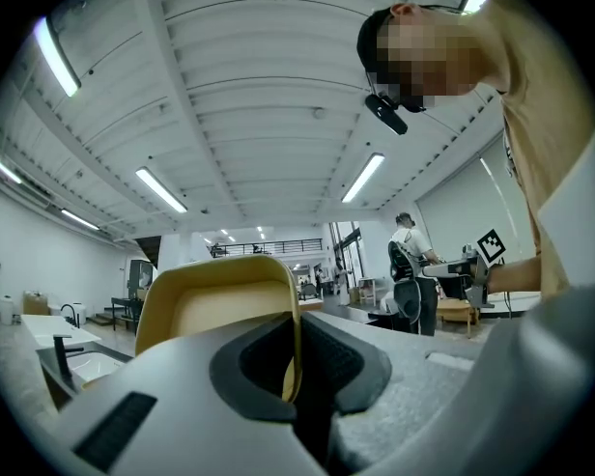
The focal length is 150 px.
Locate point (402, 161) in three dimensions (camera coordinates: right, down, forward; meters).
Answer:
(1.943, -1.424, 2.206)

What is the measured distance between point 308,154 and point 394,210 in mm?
2924

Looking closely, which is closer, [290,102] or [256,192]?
[290,102]

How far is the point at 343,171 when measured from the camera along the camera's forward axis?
2.342 metres

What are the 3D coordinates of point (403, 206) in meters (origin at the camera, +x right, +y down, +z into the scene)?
(2.687, -0.817, 3.220)

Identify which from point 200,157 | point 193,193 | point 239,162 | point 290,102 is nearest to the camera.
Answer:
point 290,102

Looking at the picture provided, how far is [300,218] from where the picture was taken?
382.9 cm

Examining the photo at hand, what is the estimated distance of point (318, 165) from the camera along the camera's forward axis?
224.6 centimetres

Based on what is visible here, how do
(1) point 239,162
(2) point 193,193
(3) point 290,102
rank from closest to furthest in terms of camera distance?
(3) point 290,102, (1) point 239,162, (2) point 193,193

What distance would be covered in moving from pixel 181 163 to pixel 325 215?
3323mm

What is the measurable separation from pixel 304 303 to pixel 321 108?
3.227 meters

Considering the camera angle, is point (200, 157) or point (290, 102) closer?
point (290, 102)

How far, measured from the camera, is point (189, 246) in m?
3.208

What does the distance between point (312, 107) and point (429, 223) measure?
11.022ft

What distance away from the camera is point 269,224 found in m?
3.755

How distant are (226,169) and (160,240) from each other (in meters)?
3.029

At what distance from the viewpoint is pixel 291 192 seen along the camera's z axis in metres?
2.861

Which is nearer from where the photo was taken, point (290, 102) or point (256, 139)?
point (290, 102)

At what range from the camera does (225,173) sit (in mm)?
2105

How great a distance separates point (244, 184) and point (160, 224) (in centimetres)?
253.3

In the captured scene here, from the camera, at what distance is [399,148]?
1911mm

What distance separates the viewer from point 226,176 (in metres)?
2.170

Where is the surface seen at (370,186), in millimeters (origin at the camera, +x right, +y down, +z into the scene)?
(1605, -1133, 2945)
